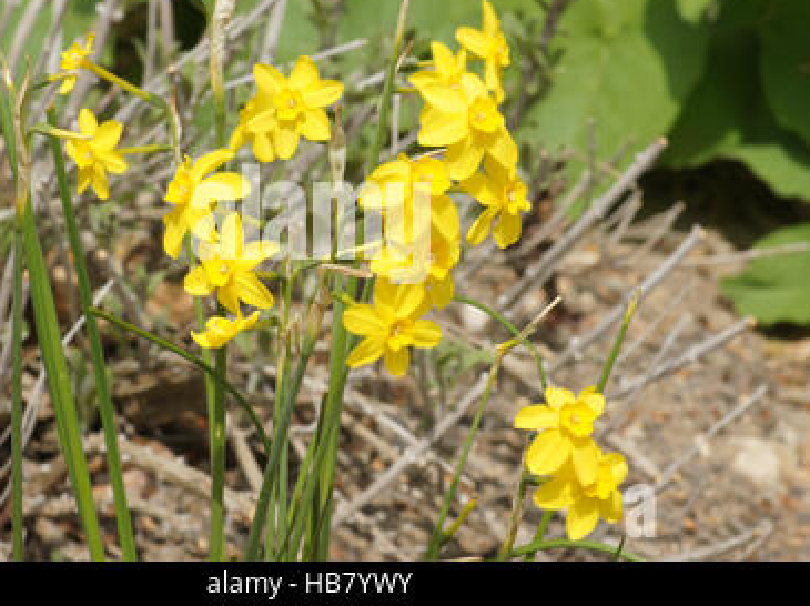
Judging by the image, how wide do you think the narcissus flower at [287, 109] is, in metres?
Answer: About 0.027 m.
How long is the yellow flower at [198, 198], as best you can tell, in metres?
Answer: About 0.029 m.
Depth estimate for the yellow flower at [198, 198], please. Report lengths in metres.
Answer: About 0.450 m.
